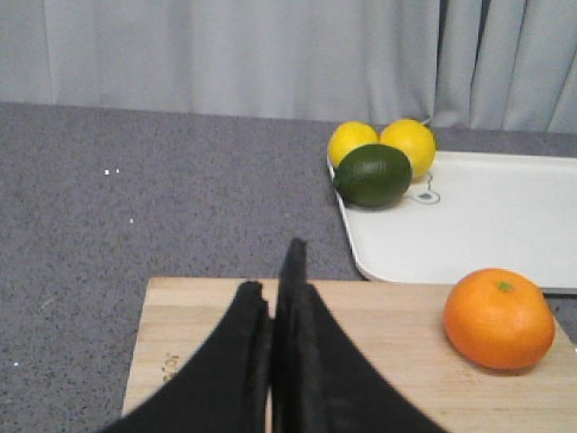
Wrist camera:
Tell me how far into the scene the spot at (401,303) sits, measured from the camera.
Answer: 48.0 cm or so.
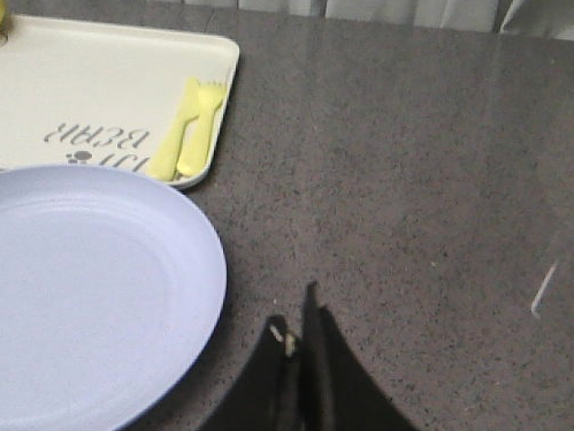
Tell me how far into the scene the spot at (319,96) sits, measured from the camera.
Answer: 57.3 cm or so.
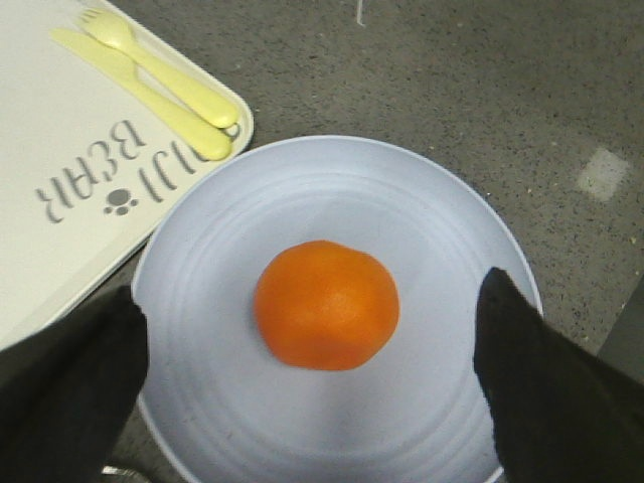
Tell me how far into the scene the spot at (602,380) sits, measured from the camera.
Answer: 7.1 cm or so.
